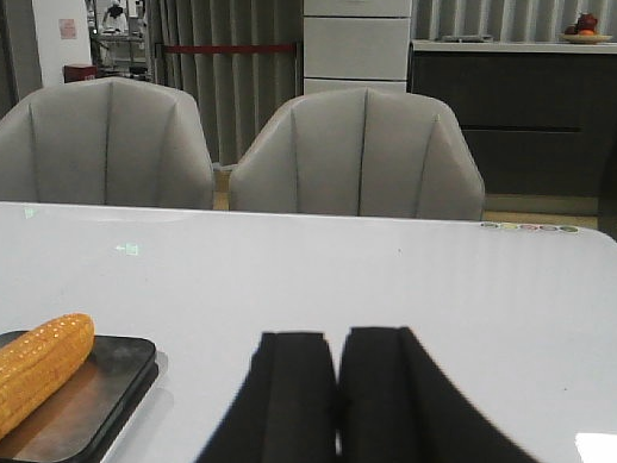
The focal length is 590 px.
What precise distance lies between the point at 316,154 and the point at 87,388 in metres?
0.826

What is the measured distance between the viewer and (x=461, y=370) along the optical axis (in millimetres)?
502

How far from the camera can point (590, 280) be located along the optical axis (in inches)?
26.63

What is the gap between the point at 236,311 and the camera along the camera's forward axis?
0.603 m

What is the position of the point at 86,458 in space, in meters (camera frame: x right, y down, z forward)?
(-0.133, 0.136, 0.363)

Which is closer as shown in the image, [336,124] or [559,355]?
[559,355]

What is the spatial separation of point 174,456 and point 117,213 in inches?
22.44

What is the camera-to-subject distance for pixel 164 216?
89.3cm

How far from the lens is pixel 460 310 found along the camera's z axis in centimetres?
60.6

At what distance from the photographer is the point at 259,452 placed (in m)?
0.081

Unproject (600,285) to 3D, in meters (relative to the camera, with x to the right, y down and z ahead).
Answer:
(0.333, 0.061, 0.666)

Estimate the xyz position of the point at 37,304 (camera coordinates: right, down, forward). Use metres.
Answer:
(-0.280, 0.075, 0.620)

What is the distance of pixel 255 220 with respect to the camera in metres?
0.878

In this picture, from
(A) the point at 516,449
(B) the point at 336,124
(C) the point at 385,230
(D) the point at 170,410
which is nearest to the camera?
(A) the point at 516,449

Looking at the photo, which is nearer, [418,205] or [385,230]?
[385,230]

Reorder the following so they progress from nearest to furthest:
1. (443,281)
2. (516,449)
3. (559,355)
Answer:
(516,449) → (559,355) → (443,281)

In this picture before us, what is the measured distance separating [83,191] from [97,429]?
94.6cm

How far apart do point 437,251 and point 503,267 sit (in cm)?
8.5

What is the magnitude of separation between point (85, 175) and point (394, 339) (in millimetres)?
1227

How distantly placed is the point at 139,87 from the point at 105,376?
3.048ft

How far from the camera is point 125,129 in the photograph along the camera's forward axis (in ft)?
3.991

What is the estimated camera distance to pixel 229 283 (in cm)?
66.5
